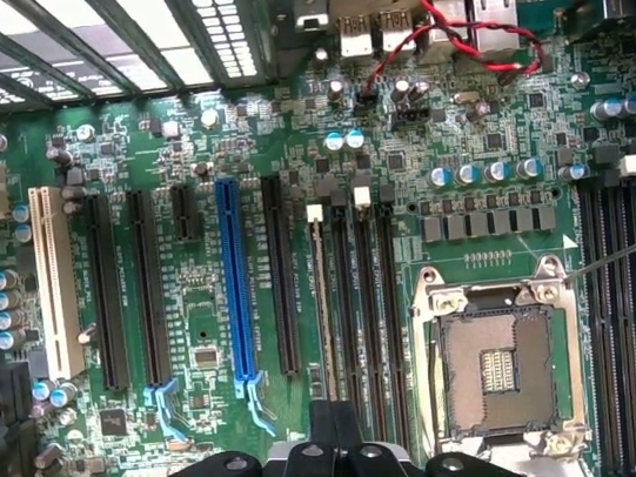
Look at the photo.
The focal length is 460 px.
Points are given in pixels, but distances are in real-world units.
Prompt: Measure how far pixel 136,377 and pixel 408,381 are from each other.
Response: 12.7 cm

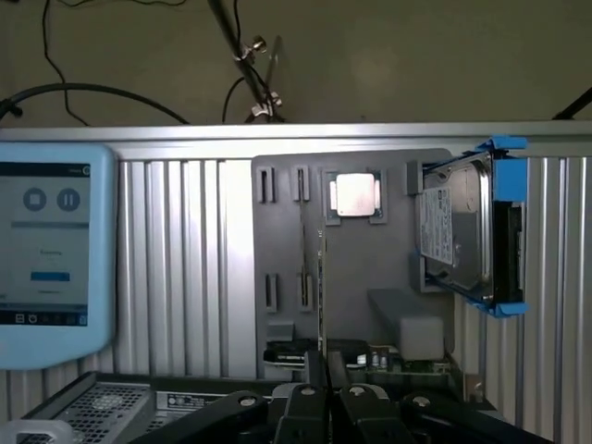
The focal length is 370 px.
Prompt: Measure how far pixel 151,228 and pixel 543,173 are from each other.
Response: 42.1 cm

